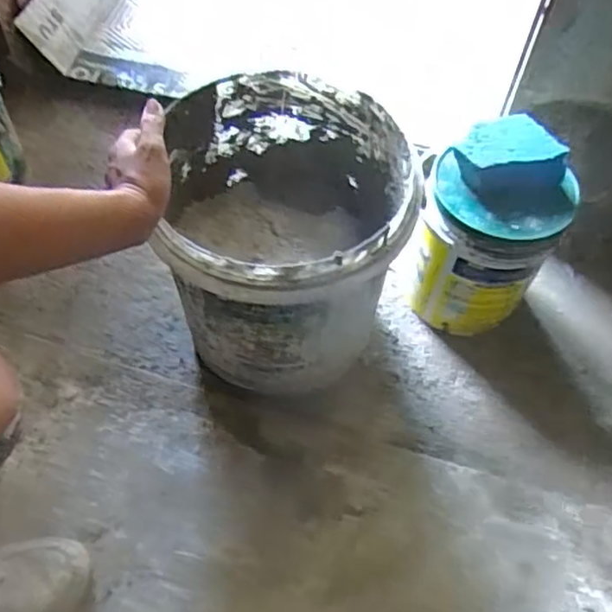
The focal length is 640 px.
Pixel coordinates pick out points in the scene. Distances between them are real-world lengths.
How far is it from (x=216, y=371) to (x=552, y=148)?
1.593 feet

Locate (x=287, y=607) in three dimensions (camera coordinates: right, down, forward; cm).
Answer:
(-2.0, 32.4, 69.4)

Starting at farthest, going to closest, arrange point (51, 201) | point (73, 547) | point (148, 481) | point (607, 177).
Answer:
point (607, 177) → point (148, 481) → point (73, 547) → point (51, 201)

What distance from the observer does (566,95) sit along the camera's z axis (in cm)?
82.3

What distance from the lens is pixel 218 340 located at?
725 millimetres

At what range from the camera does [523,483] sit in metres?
0.779

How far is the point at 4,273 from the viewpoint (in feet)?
1.556

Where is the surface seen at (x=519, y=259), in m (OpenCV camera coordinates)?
(0.246, -0.053, 0.745)

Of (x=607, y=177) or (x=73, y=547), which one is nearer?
(x=73, y=547)

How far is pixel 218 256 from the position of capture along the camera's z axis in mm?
573

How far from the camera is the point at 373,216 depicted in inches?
31.22

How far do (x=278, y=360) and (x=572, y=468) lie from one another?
389 mm

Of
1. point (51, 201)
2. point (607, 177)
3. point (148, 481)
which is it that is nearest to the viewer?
point (51, 201)

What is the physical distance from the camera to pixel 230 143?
2.509 feet

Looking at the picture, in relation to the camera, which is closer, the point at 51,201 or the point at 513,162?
the point at 51,201

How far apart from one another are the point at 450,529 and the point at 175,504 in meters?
0.318

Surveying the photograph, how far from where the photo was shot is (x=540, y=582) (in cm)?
70.8

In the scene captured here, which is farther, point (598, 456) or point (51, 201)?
point (598, 456)

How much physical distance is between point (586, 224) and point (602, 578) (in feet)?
1.628

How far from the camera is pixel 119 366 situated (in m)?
0.842

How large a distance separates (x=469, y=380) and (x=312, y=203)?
312 mm

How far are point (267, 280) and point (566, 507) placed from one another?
1.519 feet

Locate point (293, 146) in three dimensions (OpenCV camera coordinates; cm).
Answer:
(-1.5, -19.5, 78.4)
